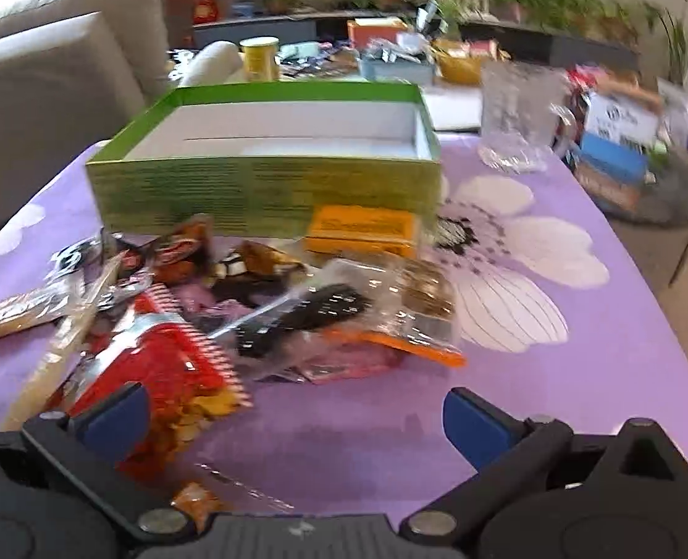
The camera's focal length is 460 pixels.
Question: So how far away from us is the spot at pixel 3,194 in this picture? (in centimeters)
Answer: about 79.4cm

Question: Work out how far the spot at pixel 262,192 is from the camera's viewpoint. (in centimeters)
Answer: about 30.6cm

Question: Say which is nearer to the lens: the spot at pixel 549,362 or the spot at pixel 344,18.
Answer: the spot at pixel 549,362

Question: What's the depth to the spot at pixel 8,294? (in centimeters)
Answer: about 28.5cm

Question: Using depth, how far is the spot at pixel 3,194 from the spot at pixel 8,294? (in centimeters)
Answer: about 73.1cm

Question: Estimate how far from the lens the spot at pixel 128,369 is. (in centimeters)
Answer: about 17.8cm

